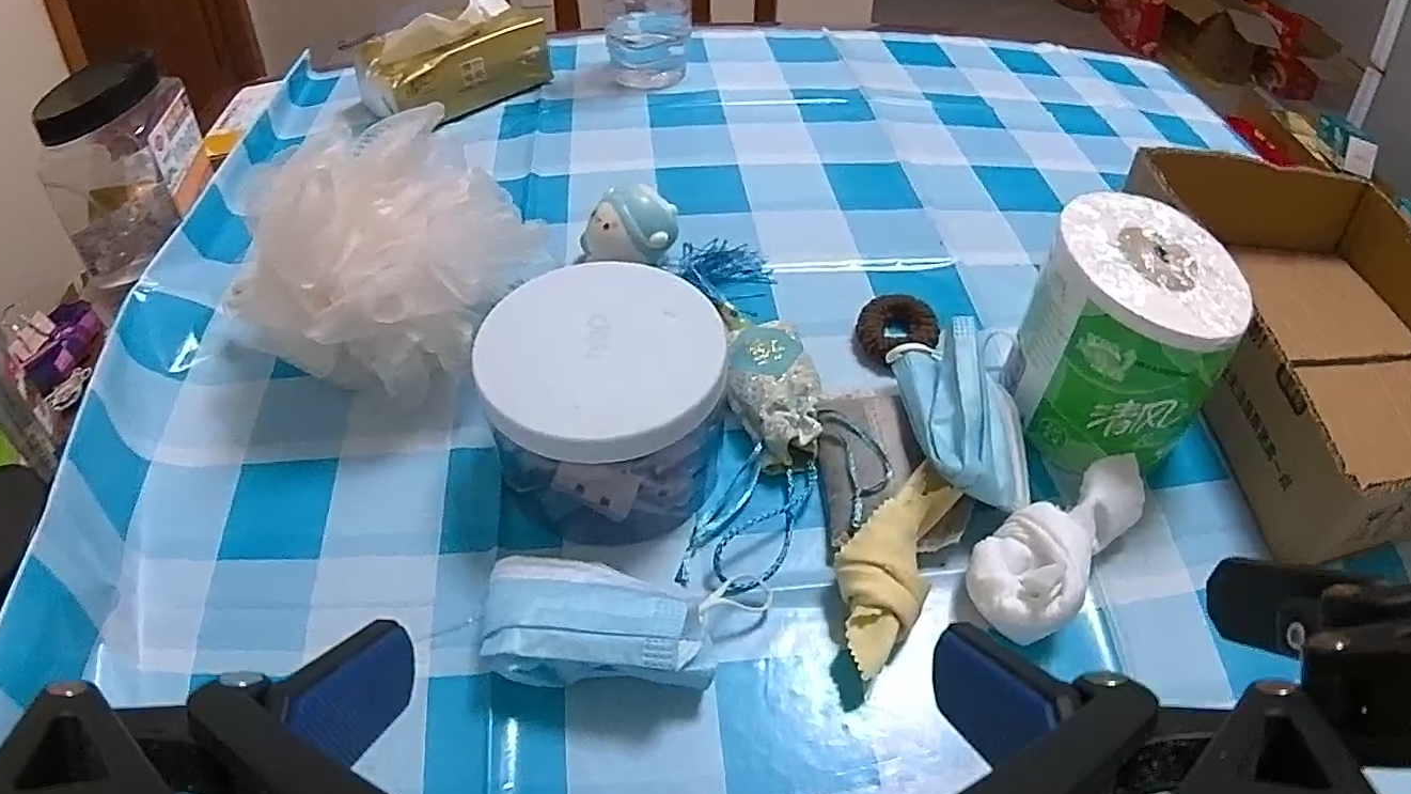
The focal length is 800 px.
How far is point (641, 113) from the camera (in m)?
0.556
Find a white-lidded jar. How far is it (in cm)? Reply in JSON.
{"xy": [597, 371], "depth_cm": 29.3}
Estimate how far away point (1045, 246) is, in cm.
45.7
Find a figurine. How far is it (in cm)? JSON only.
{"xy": [632, 226], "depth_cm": 40.5}
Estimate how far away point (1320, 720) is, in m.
0.070
